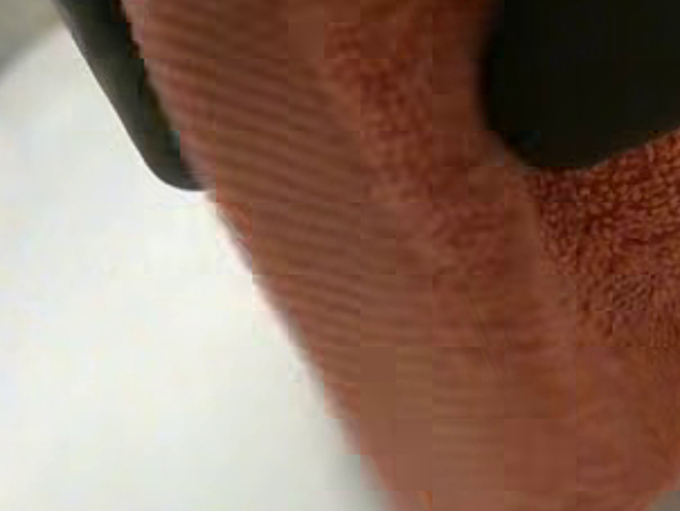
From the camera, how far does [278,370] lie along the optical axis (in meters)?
0.267

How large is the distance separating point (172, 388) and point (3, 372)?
0.113 meters

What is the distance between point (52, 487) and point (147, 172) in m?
0.162

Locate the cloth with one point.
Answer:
(453, 350)

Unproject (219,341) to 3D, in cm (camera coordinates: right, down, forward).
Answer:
(-3.8, 2.7, 29.4)

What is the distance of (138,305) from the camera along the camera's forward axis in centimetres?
34.1

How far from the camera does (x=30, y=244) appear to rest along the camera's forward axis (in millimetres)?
441

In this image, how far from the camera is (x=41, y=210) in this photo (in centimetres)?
46.1

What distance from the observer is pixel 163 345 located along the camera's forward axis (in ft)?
1.026

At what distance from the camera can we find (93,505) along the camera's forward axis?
279 millimetres

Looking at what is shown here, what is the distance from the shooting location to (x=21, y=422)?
337 millimetres

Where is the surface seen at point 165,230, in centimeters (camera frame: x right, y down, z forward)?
(-7.0, -1.1, 36.7)

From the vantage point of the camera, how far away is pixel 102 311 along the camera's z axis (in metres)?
0.354
